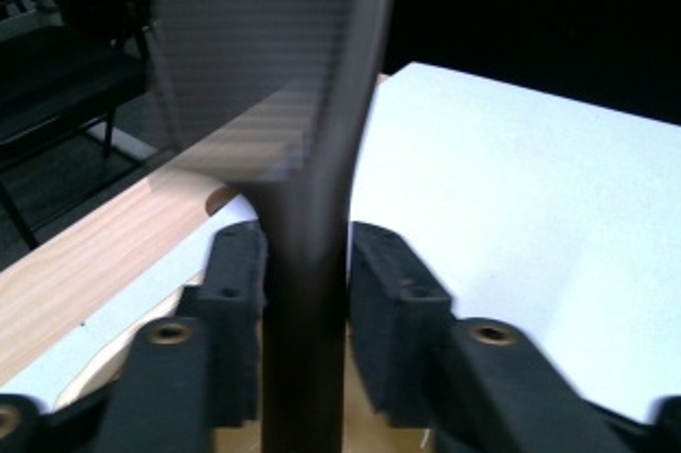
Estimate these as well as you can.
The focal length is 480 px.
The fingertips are 0.118 meters off the table.
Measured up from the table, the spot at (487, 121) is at 0.000 meters.
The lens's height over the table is 0.206 meters.
